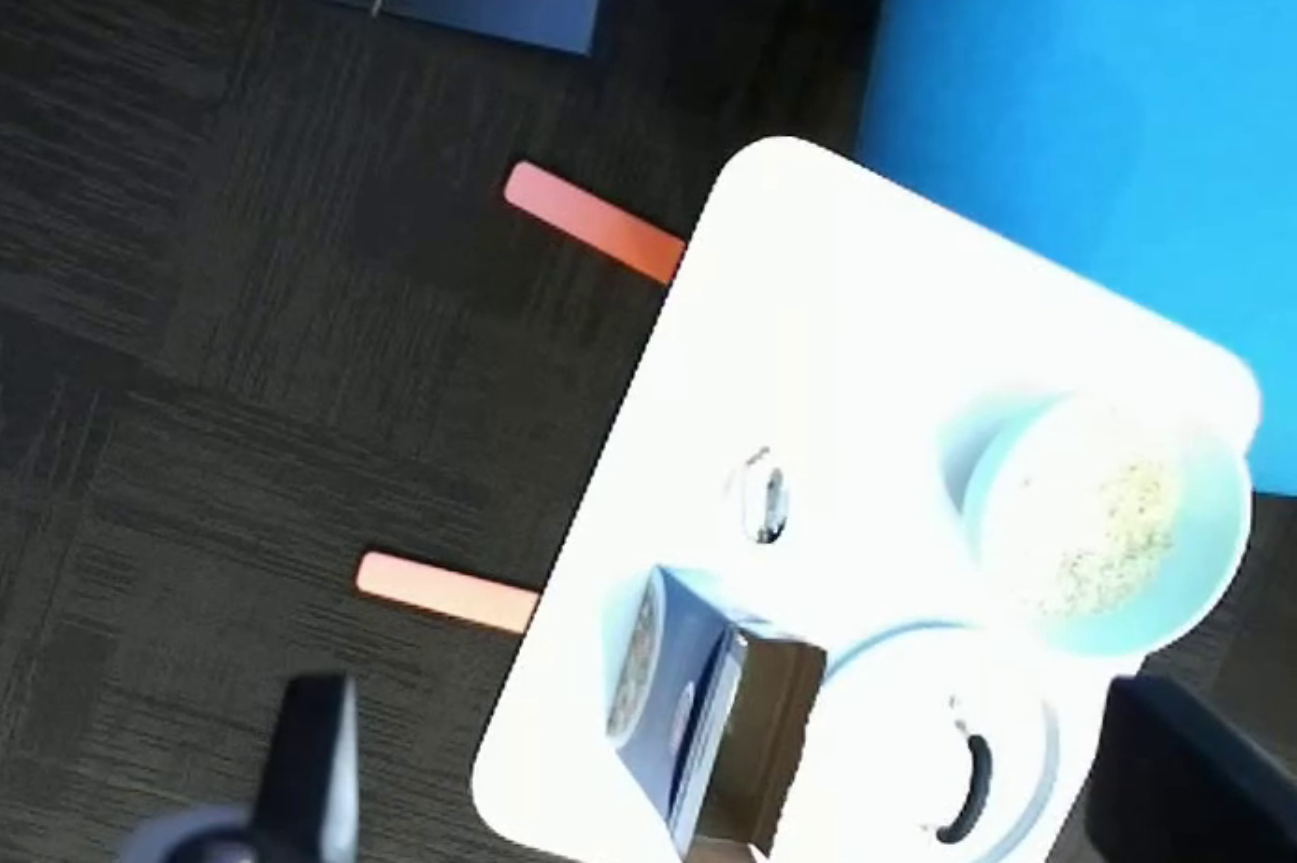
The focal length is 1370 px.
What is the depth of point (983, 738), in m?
0.81
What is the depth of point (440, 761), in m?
1.43
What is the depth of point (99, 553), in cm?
133.1
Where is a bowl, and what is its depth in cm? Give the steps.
Position in the image: (1208, 544)
Opposite edges: (964, 492), (1236, 566)
Apparent span = √((1236 - 964)² + (566 - 492)²) = 282 px
Actual span ≈ 14.6 cm
Depth = focal length · actual span / apparent span = 1370 · 14.6 / 282 = 70.9 cm
